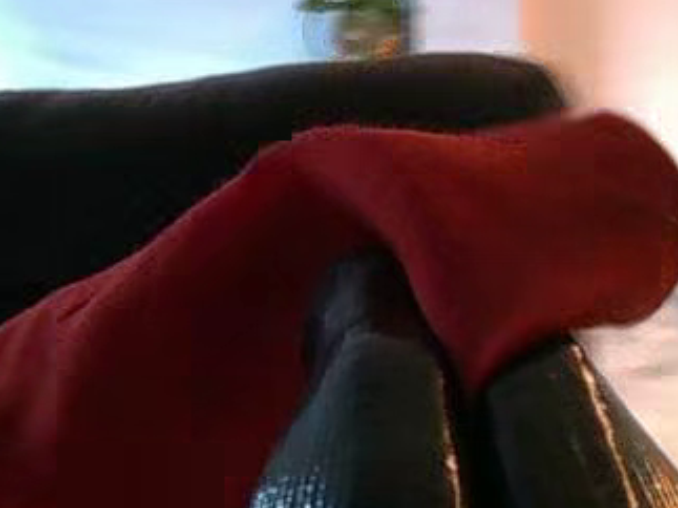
1. Of the two, the spot at (586, 141) and the spot at (36, 351), which one is farther back?
Options: the spot at (586, 141) | the spot at (36, 351)
the spot at (36, 351)
2. Of the two, the spot at (24, 322) and the spot at (280, 198), which one is farther back?
Options: the spot at (280, 198) | the spot at (24, 322)
the spot at (24, 322)
3. Of the two, the spot at (269, 183) and the spot at (563, 263), which one is farther back?
Options: the spot at (563, 263) | the spot at (269, 183)
the spot at (269, 183)
4. Estimate the camera's range to the spot at (332, 255).
Options: 9.4 centimetres | 17.7 centimetres | 33.1 centimetres
9.4 centimetres
5. Roughly how far is the spot at (586, 141) from the spot at (269, 183) in the actual scene?
Options: 0.5 centimetres | 3.6 centimetres | 1.0 centimetres | 1.9 centimetres
3.6 centimetres
